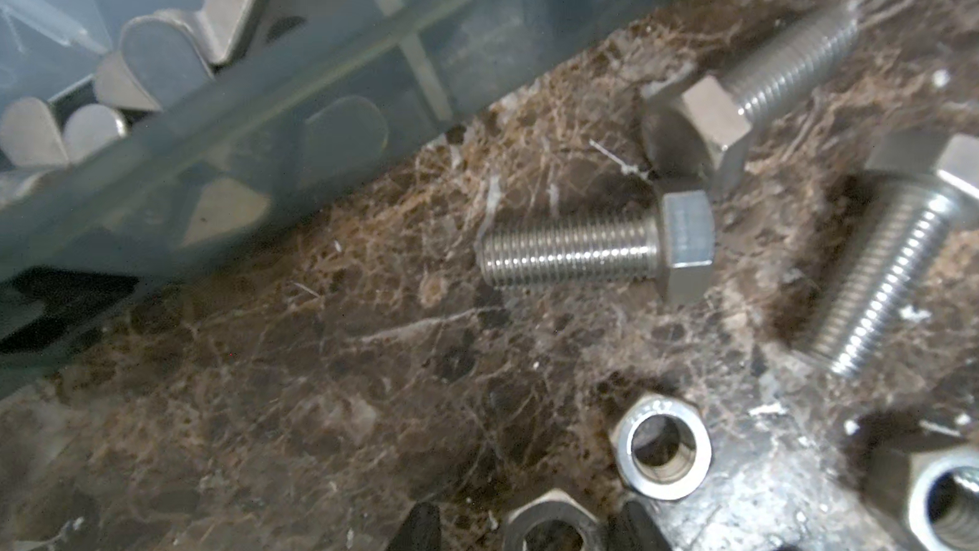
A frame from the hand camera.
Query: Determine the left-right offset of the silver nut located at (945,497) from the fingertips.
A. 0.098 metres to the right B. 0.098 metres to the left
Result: A.
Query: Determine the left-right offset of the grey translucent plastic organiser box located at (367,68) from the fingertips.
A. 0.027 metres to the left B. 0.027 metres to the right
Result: A.
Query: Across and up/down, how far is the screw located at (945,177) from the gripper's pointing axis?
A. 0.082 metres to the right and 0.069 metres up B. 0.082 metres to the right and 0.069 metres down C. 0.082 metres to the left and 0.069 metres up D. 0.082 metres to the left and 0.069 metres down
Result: A.
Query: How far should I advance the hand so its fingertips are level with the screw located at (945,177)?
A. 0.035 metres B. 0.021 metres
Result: B.
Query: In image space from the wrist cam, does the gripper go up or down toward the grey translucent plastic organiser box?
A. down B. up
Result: B.
